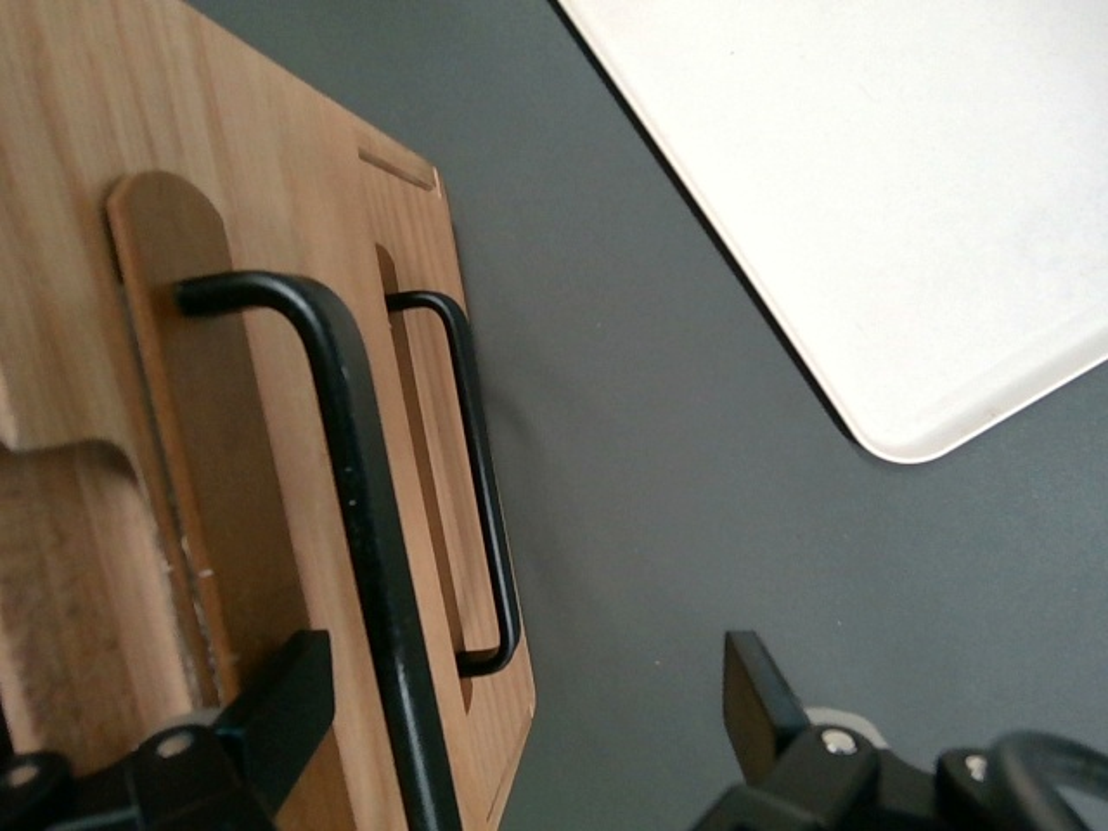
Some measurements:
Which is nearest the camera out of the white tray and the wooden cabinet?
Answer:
The wooden cabinet
